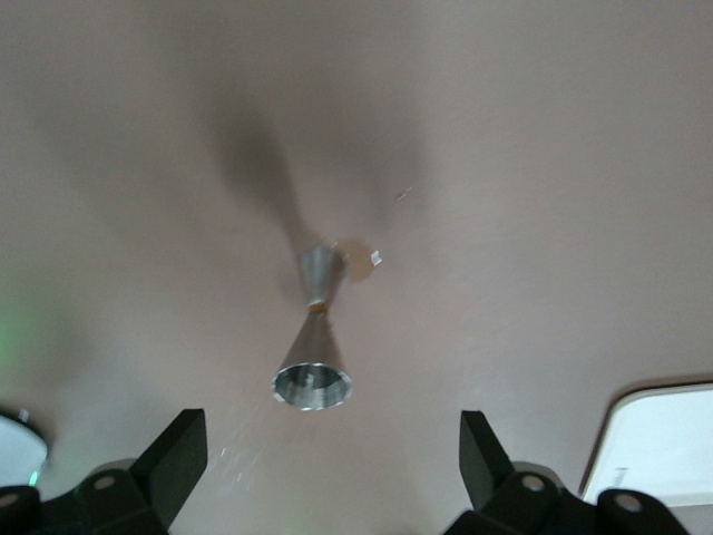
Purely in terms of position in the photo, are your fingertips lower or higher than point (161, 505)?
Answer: higher
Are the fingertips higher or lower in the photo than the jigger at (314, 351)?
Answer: lower
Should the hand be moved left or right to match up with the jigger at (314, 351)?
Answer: left
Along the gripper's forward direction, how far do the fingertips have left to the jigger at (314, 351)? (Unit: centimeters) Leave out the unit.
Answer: 9.2
